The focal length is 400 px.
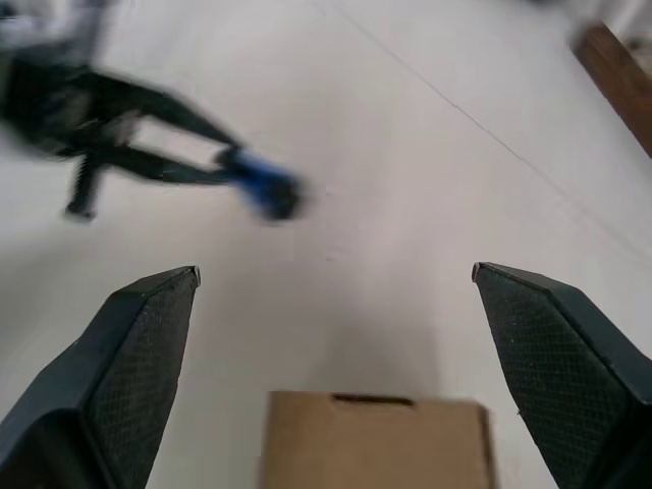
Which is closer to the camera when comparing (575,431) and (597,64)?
(575,431)

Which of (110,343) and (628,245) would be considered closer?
(110,343)

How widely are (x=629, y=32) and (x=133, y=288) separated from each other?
1.541 feet

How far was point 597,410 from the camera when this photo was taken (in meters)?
0.060

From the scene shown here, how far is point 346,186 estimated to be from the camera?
286 millimetres

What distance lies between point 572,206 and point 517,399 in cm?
24.6

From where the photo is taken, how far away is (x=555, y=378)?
69 mm

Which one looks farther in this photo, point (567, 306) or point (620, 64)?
point (620, 64)

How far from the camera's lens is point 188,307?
0.100 meters

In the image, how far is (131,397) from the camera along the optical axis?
0.065 m

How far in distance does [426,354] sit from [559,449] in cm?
15.5

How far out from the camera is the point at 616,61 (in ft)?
1.059

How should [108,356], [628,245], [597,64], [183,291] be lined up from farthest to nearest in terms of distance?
[597,64]
[628,245]
[183,291]
[108,356]

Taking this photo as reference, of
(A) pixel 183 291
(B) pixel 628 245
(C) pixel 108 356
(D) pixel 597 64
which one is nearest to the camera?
(C) pixel 108 356

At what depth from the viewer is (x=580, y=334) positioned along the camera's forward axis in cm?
6.4

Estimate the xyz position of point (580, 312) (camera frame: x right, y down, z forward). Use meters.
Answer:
(0.045, 0.012, 0.068)

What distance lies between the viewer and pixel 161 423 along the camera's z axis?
75 millimetres

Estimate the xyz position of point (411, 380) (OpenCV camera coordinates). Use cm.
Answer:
(4.9, 7.4, 21.3)

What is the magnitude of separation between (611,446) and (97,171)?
0.214 metres

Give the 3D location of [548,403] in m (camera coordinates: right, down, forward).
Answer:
(0.041, 0.029, 0.071)

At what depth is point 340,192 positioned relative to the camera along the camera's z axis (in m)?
0.284

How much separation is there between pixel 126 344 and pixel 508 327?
7.5cm
